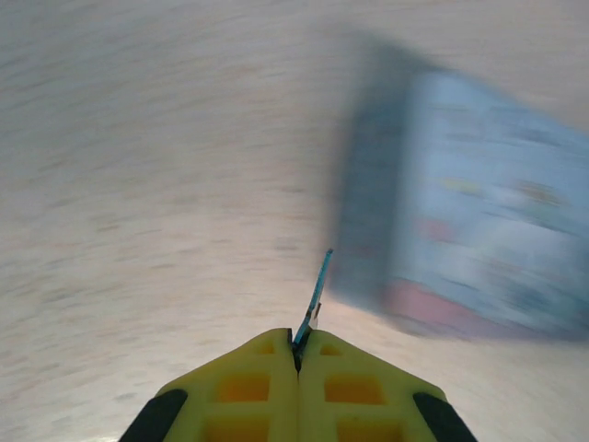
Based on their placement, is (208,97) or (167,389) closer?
(167,389)

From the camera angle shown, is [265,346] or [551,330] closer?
[265,346]

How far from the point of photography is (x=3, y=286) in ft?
0.525

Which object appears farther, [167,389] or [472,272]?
[472,272]

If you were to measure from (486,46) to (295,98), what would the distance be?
187 mm

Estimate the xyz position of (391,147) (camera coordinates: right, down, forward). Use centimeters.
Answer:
(6.8, -5.1, 25.1)

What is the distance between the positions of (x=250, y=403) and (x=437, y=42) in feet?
0.964

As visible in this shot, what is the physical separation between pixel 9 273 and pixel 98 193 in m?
0.051

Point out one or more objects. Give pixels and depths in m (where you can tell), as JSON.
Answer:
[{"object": "key", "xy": [317, 292]}, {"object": "cartoon-printed tin", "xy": [479, 239], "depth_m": 0.179}]

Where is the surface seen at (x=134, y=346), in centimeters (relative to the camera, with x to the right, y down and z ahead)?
(-8.1, 6.4, 18.2)

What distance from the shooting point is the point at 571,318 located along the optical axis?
21.1 centimetres

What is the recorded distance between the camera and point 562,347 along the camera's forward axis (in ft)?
1.075

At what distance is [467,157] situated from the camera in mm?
176

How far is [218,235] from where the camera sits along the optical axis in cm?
20.0

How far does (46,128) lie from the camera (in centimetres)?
16.8

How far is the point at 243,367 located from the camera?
0.232ft

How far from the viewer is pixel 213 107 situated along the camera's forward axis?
0.201 m

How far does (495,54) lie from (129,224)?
313 mm
